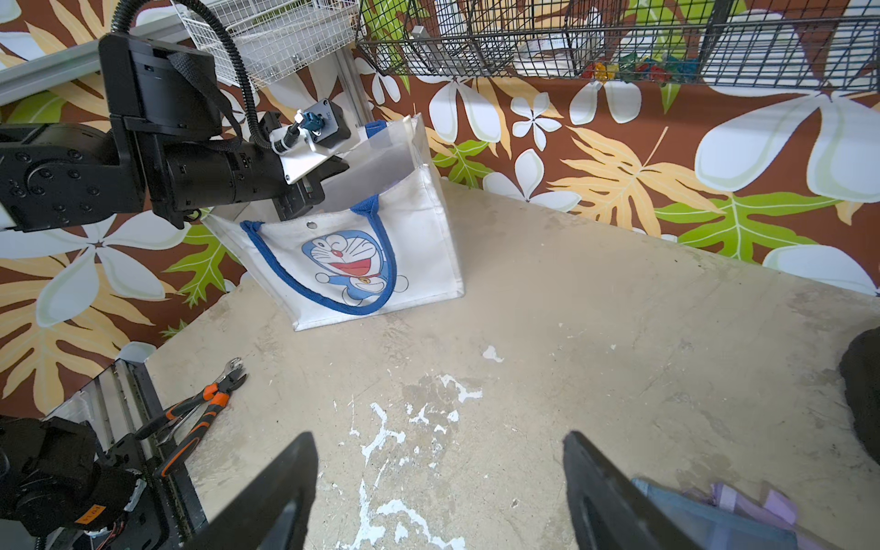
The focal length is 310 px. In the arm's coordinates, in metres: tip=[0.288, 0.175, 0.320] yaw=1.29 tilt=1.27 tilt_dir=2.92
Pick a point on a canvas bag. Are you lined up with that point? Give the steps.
Canvas bag: at (424, 237)
Spot straight below the gripper: below the image
Error right in the image ≈ -0.057 m
Error up in the image ≈ 0.324 m
Image right, in the arm's axes = (cos(yaw), sin(yaw)) = (cos(1.29), sin(1.29)) = (0.277, 0.961)
Image up, in the arm's axes = (-sin(yaw), cos(yaw)) = (-0.961, 0.277)
Move = error right × image right + error up × image up = -0.057 × (0.277, 0.961) + 0.324 × (-0.961, 0.277) = (-0.327, 0.035) m
New position = tip + move = (0.288, 0.175) + (-0.327, 0.035) = (-0.039, 0.210) m
Distance to move = √((-0.327)² + 0.035²) = 0.329 m
Lined up (within 0.02 m)? 0.329 ≥ 0.02, so no
